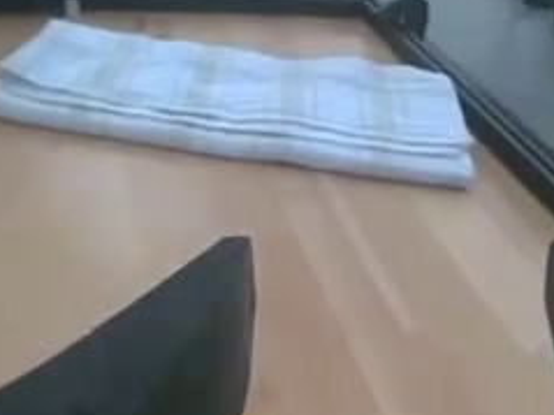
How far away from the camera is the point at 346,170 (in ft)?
1.75

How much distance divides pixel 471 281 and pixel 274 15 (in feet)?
1.44

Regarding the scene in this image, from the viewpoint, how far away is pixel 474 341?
40.4 centimetres

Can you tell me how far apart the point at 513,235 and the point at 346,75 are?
0.21 m

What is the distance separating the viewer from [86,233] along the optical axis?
0.44 m

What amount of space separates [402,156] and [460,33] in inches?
115.56

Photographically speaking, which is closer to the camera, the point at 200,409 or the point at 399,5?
the point at 200,409

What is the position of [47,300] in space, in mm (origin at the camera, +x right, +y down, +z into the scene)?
(-116, 47, 393)

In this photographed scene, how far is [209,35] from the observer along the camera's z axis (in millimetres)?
720

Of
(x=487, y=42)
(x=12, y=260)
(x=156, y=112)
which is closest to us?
(x=12, y=260)

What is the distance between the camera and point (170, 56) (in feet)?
2.03

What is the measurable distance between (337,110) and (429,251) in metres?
0.15

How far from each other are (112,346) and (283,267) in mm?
365

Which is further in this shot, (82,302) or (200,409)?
(82,302)

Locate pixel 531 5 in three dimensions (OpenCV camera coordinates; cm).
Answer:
(131.8, -103.9, 373.9)

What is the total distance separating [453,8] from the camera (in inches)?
139.26

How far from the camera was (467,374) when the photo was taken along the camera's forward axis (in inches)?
15.10

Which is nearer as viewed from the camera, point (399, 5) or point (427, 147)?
point (427, 147)

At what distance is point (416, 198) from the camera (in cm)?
51.8

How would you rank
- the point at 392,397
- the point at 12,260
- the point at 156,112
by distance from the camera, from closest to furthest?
1. the point at 392,397
2. the point at 12,260
3. the point at 156,112

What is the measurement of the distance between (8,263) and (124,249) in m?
0.06

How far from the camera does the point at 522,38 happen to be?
10.894ft

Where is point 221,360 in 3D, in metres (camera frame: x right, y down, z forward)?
(-0.006, 0.018, 0.092)
